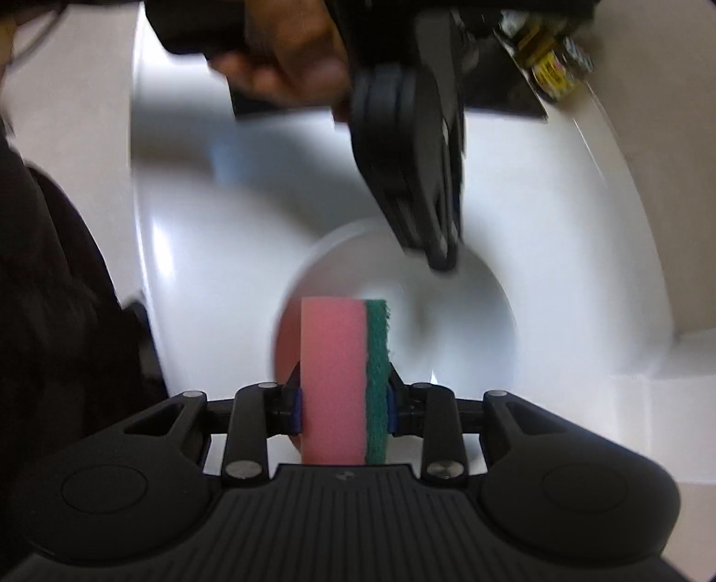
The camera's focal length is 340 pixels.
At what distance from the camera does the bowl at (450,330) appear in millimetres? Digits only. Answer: 244
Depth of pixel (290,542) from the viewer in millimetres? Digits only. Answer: 40
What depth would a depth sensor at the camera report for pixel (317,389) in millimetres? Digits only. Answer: 109
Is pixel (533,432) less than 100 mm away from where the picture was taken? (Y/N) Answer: Y
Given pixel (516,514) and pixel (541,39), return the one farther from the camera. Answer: pixel (541,39)
